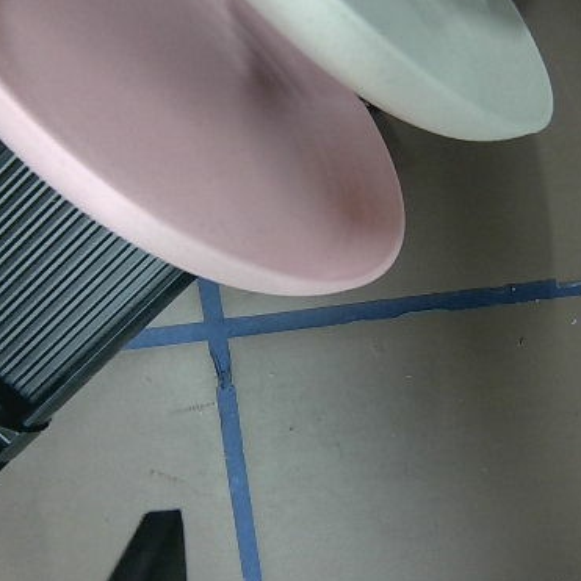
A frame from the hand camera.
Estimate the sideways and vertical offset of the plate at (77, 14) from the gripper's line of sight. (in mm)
Left: 99 millimeters, up: 130 millimeters.
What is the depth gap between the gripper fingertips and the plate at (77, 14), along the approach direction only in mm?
89 millimeters.
